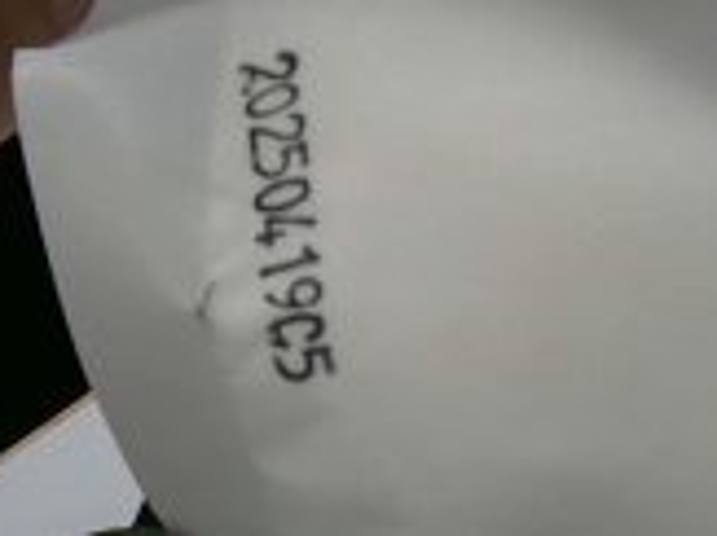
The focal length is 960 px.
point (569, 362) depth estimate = 6.5 centimeters.
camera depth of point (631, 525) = 6.2 centimeters.
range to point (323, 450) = 7.1 centimeters.
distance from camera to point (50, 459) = 40.8 centimeters.
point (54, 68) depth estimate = 8.5 centimeters.
